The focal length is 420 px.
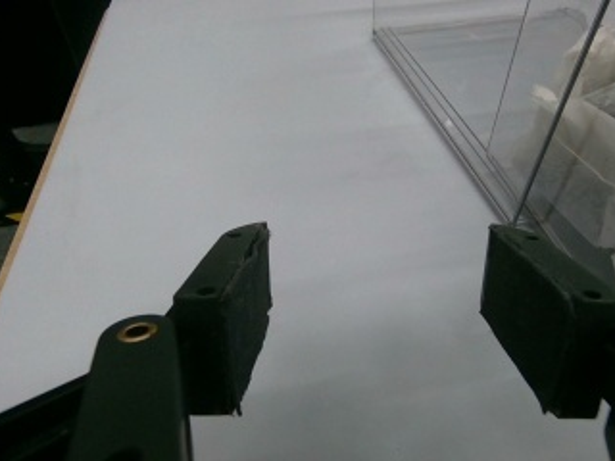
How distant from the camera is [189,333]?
6.9 centimetres

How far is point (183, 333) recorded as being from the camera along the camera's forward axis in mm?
69

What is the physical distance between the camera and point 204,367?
0.07 meters

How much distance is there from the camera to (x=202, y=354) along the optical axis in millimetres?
70

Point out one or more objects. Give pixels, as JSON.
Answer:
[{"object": "box wall", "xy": [523, 116]}]
